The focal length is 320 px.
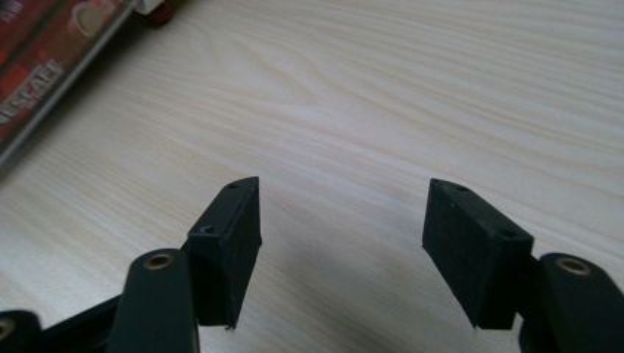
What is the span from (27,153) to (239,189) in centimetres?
13.3

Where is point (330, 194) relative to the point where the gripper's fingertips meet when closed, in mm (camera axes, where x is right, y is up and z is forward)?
(-1, -1, 24)

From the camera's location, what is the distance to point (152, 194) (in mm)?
140

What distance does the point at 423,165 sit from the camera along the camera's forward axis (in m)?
0.14

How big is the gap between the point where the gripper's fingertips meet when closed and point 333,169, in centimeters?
3.1

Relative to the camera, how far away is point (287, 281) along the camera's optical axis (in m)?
0.12

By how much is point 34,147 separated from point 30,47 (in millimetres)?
48

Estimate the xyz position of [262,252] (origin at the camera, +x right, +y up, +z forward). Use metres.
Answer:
(-0.019, -0.030, 0.125)

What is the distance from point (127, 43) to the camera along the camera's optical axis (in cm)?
18.9

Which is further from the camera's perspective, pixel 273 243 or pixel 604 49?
pixel 604 49

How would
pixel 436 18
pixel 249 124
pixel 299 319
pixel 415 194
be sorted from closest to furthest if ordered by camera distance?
pixel 299 319 → pixel 415 194 → pixel 249 124 → pixel 436 18

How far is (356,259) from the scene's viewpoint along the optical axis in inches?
4.81

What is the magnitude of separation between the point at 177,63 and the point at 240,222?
5.46 inches

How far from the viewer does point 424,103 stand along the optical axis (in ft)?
0.52

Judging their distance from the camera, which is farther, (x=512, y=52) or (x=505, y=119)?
(x=512, y=52)

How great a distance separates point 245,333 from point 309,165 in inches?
2.81

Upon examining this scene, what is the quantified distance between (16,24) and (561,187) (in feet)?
0.76

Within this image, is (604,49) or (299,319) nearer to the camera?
(299,319)

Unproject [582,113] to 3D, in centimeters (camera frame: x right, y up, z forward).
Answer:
(12.9, 3.0, 15.1)

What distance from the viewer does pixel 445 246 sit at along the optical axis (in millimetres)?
87

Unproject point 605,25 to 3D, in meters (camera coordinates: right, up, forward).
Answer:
(0.165, 0.085, 0.179)

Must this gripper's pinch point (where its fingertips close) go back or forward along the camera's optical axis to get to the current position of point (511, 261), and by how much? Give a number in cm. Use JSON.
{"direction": "back", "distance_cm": 4.5}

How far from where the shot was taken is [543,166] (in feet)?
0.45

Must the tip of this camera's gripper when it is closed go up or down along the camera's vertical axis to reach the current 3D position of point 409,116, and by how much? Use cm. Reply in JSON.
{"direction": "up", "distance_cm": 3.5}

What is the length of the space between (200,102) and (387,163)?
9.9 centimetres

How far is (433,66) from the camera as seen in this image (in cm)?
17.0

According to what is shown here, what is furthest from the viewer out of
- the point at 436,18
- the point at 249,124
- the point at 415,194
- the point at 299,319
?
the point at 436,18
